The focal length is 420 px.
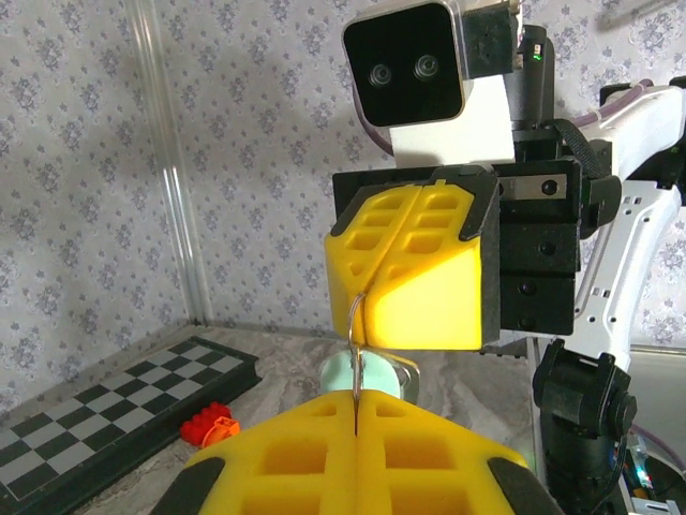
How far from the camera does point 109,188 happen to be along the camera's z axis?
0.796 meters

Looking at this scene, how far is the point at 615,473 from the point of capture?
1.400 feet

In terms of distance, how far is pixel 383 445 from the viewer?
2.69 inches

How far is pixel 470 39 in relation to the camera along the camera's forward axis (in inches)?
5.77

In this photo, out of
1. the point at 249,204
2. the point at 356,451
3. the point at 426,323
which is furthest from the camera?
the point at 249,204

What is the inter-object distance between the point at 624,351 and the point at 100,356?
0.830 meters

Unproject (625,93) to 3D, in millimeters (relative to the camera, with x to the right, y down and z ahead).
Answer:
(267, -158, 400)

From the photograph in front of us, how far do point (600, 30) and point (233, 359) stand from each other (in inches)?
29.73

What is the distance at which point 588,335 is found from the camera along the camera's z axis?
40.8 cm

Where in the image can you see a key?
(357, 377)

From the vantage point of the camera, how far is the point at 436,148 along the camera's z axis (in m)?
0.188

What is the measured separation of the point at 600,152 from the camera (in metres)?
0.285

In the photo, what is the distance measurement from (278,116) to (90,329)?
1.741 ft

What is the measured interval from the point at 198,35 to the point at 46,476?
775 millimetres

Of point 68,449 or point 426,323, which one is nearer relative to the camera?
point 426,323

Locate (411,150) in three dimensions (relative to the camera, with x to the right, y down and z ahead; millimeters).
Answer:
(29, -49, 192)

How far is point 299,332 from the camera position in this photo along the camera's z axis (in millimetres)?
947

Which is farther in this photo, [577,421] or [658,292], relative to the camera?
[658,292]
